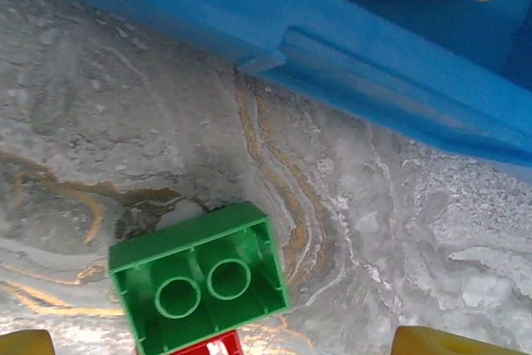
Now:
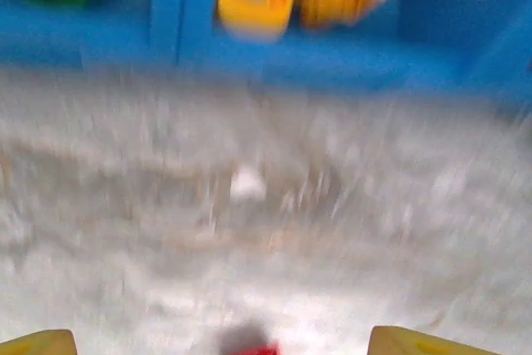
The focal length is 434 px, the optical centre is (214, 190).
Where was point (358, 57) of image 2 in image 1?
[477, 98]
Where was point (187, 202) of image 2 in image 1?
[72, 238]
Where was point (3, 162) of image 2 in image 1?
out of view
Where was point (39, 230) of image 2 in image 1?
out of view
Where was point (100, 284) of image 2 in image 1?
out of view
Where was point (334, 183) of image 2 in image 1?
[324, 260]
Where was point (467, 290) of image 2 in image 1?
out of view
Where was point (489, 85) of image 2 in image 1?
out of view
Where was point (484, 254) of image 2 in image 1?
out of view
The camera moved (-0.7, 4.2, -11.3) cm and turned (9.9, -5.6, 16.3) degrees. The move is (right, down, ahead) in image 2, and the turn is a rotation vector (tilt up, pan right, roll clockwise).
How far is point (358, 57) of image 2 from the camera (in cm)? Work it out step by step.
Same point in image 1: (477, 98)
Lens distortion: small
Without the rotation = (477, 98) rotated by (-9.9, 5.6, -16.3) degrees = (499, 93)
Shift in x = 499 - 358 = 141 px
Pixels from centre = 499 - 214 = 285 px
Depth = (focal length × move right - pixels from centre × move ahead) / shift = (434 × (-0.7) - 285 × (-11.3)) / 141 = (-303.8 - (-3220.5)) / 141 = 2916.7 / 141 = 20.7 cm
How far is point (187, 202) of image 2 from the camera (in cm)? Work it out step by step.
Same point in image 1: (72, 238)
Lens distortion: small
Without the rotation = (72, 238) rotated by (-9.9, 5.6, -16.3) degrees = (142, 346)
Shift in y = 346 - 202 = 144 px
Pixels from centre = 346 - 190 = 156 px
Depth = (focal length × move down - pixels from centre × move ahead) / shift = (434 × 4.2 - 156 × (-11.3)) / 144 = (1822.8 - (-1762.8)) / 144 = 3585.6 / 144 = 24.9 cm
